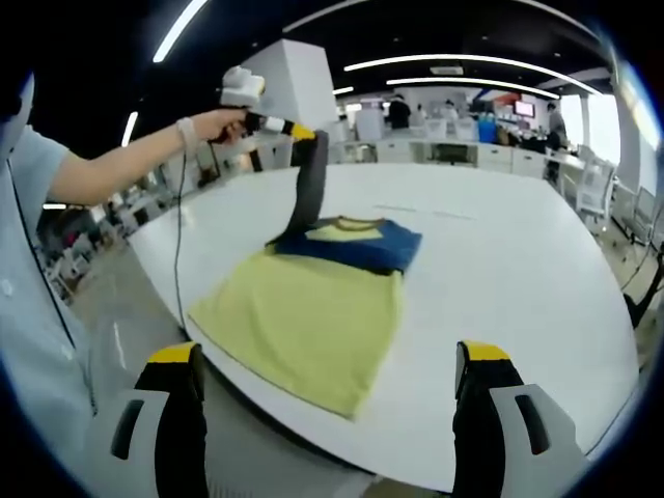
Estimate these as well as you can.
pixel (411, 127) z-depth ... 446.0 centimeters
pixel (383, 125) z distance from camera ... 239.1 centimeters
pixel (383, 311) z distance from camera ... 30.7 centimeters
range pixel (383, 311) to pixel (282, 121) ... 34.6 centimeters
camera-to-pixel (346, 411) distance ... 19.2 centimeters
measured distance pixel (346, 411) to pixel (447, 354) ... 13.9 centimeters
